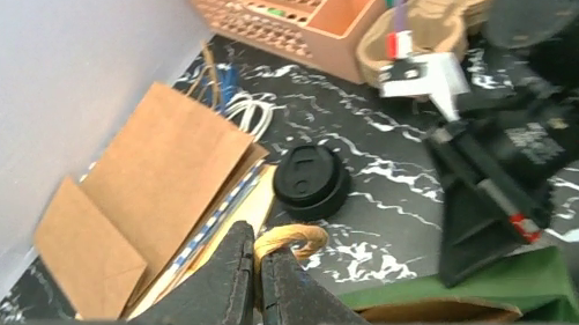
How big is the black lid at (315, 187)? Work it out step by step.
True size ~ 8.9 cm
Edge pixels: (284, 156), (338, 210)
Size in pixels = sqrt((338 - 284)**2 + (210 - 156)**2) = 76 px
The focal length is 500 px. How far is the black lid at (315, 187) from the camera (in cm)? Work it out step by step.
Distance from the camera = focal length * true size / size in pixels = 500 * 8.9 / 76 = 58.6 cm
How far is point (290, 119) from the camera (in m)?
0.67
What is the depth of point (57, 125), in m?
0.71
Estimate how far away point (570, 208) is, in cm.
47.1
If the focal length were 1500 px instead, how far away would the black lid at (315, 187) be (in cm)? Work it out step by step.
Distance from the camera = focal length * true size / size in pixels = 1500 * 8.9 / 76 = 175.7 cm
